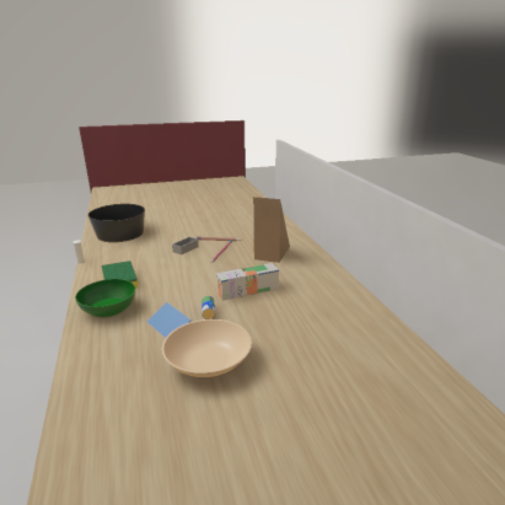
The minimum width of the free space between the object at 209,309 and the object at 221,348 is 2 in.
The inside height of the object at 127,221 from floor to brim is 3 in.
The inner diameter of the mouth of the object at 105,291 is 4 in.
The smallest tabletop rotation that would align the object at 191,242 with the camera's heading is 37°.
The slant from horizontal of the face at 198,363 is 0°.
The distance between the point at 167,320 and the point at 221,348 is 5 in.
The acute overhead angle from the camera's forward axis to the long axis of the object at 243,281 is 69°.
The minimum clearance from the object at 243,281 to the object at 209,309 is 1 in.
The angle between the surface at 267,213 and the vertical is 0°.
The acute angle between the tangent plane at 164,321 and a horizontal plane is 29°.
